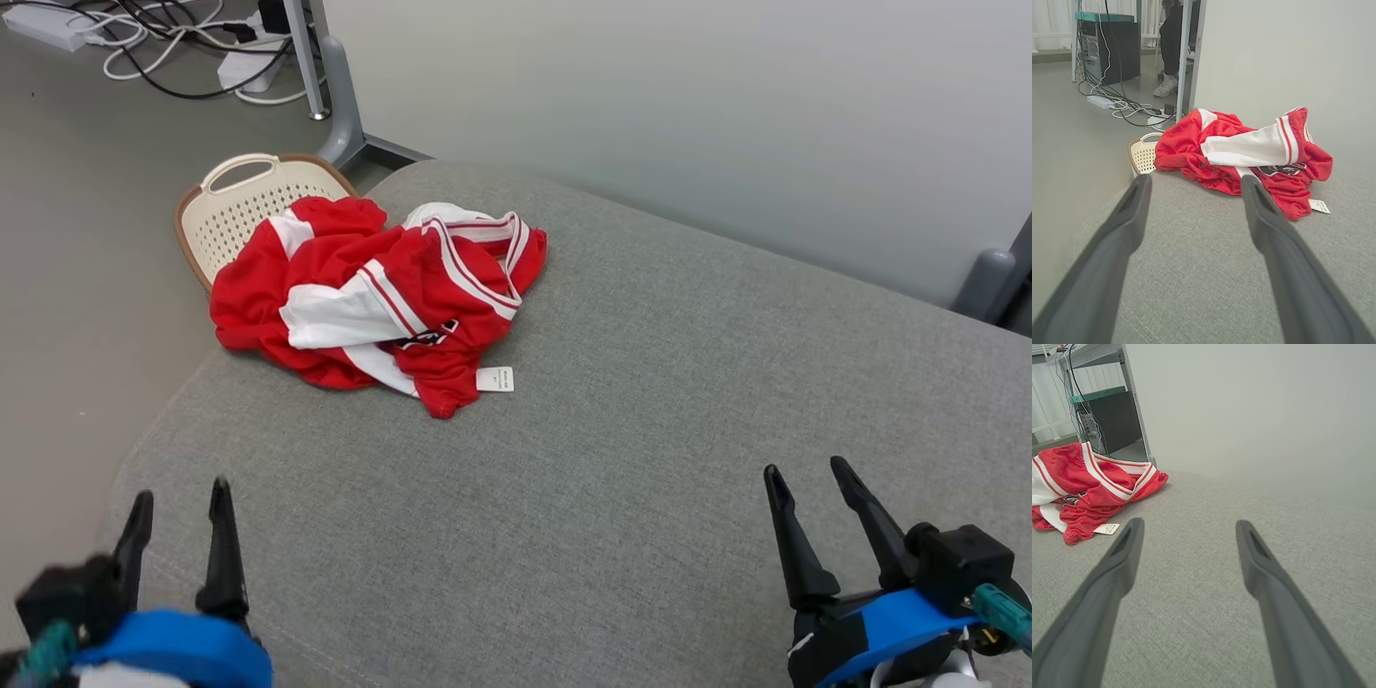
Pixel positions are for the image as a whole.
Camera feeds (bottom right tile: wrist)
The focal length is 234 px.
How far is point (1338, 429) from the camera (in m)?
0.534
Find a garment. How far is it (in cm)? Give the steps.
Location: (1084, 487)
Opposite edges: (1060, 446), (1110, 517)
Size in the image = √((1110 − 1060)² + (517 − 446)²) = 87 px
Real size ≈ 12.5 cm
Depth = focal length × real size ÷ size in the image = 234 × 12.5 ÷ 87 = 33.6 cm
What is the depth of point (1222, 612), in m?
0.205
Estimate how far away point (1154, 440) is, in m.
1.049
